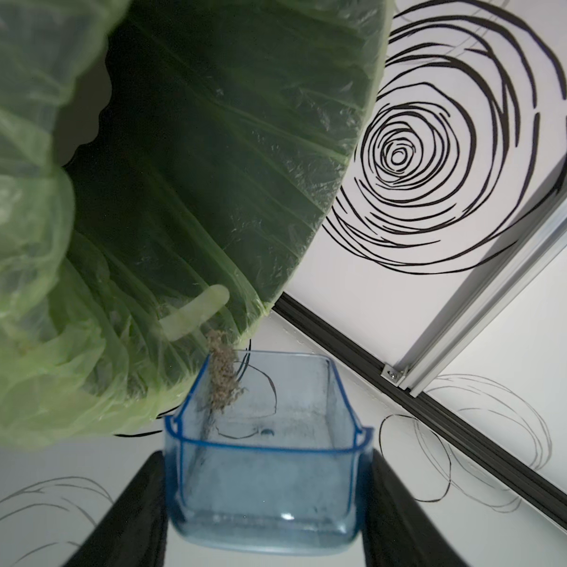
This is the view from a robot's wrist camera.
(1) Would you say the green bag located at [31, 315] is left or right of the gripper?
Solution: left
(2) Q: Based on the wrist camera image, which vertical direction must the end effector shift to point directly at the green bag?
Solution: up
